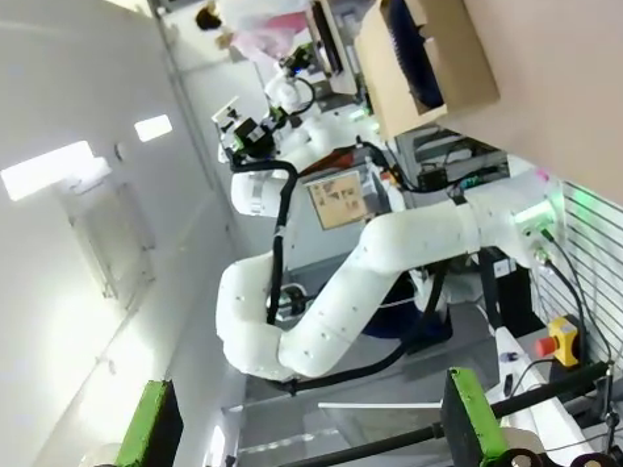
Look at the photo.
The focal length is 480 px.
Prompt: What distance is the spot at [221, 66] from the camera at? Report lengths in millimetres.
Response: 6257 millimetres.

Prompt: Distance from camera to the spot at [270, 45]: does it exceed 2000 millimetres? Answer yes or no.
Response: Yes.

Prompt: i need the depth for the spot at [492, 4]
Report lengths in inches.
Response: 21.8 inches.

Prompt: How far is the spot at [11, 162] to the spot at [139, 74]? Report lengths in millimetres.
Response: 2831 millimetres.

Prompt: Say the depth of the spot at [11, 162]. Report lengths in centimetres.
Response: 223.1 centimetres.

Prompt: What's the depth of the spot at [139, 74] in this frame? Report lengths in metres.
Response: 4.731 metres.

